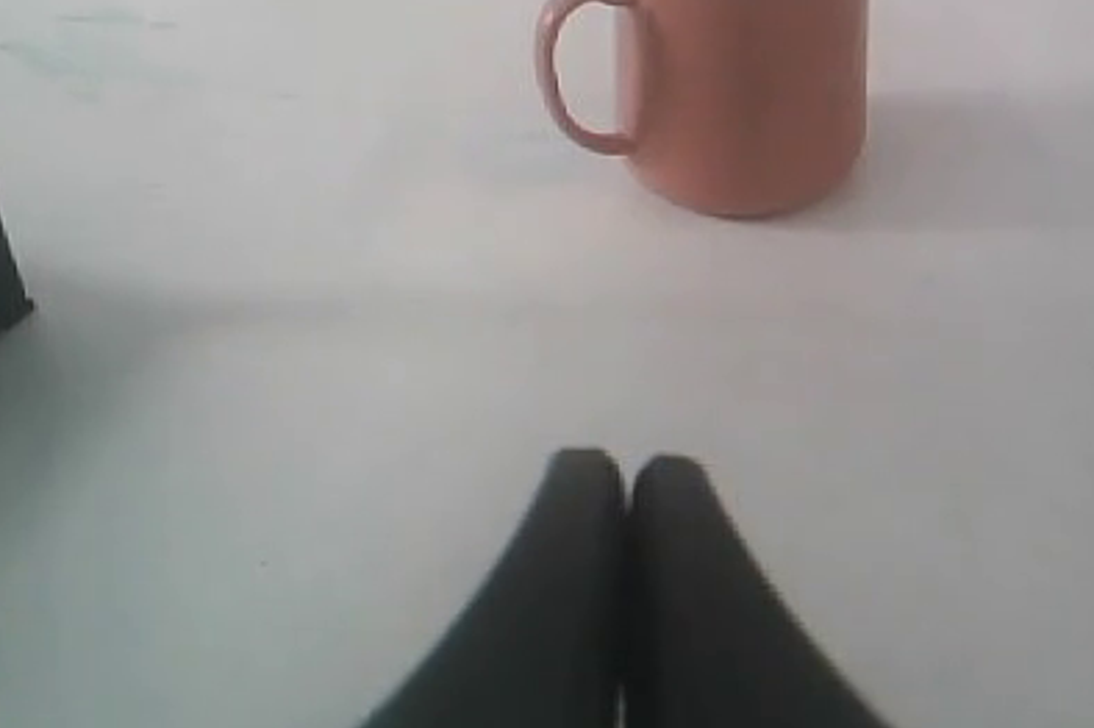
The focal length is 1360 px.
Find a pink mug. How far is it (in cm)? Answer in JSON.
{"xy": [734, 37], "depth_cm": 41.4}
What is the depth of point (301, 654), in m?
0.31
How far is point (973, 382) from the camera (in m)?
0.38
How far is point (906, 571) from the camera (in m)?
0.33
